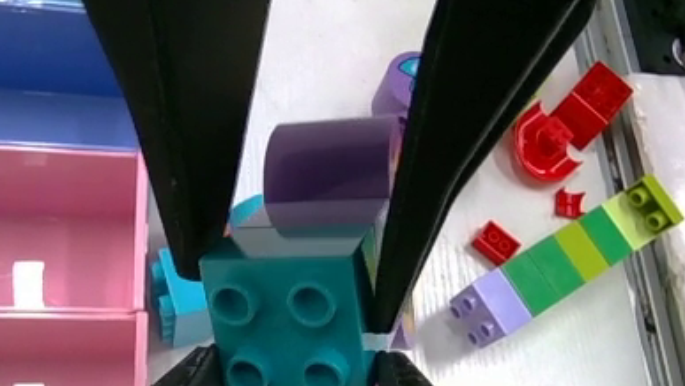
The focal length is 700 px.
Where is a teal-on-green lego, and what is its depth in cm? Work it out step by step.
Position in the image: (289, 296)
Opposite edges: (209, 310), (363, 310)
Size in pixels = 363 - 209 = 154 px
Physical size ≈ 3.0 cm
Depth = focal length * physical size / size in pixels = 700 * 3.0 / 154 = 13.6 cm
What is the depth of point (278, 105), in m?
0.412
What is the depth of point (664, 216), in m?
0.376
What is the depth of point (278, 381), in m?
0.141
